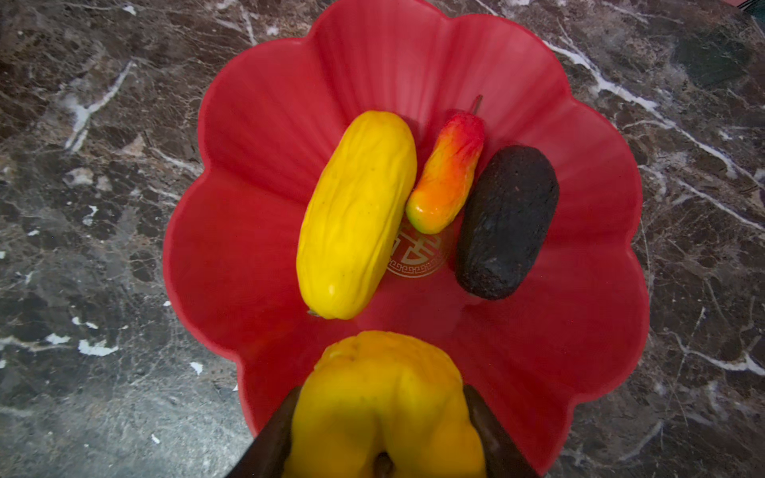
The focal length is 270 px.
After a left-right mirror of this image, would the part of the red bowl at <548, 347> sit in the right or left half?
Left.
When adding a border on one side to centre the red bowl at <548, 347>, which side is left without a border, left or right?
Left.
